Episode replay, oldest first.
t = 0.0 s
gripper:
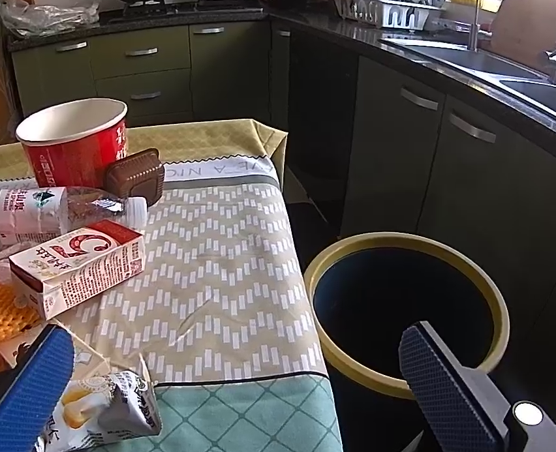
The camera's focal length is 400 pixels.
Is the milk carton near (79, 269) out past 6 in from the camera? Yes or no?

yes

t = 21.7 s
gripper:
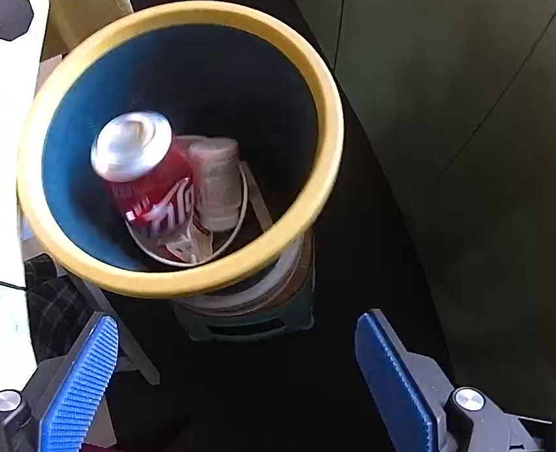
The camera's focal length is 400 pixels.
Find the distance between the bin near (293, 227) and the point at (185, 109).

It comes to 8.1 in.

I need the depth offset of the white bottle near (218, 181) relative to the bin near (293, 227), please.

By about 5.7 in.

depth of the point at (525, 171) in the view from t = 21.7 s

It's about 15.4 in away.

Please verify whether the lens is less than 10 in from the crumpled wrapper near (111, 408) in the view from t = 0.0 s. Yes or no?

yes

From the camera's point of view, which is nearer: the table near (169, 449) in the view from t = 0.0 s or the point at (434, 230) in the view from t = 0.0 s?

The table near (169, 449) in the view from t = 0.0 s.

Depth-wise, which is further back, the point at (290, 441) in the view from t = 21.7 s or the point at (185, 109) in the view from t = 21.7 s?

That's the point at (290, 441) in the view from t = 21.7 s.

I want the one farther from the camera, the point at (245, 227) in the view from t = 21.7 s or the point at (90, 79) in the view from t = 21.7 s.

It's the point at (245, 227) in the view from t = 21.7 s.

